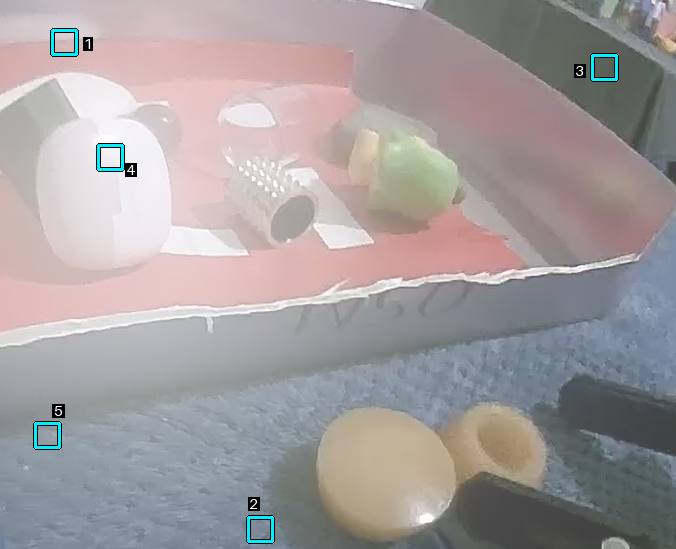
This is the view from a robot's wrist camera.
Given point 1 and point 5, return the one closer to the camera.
Point 5.

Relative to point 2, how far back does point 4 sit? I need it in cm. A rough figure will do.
4 cm.

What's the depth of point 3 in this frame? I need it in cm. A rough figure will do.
112 cm.

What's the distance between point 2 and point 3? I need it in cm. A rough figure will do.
124 cm.

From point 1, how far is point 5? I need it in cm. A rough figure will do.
23 cm.

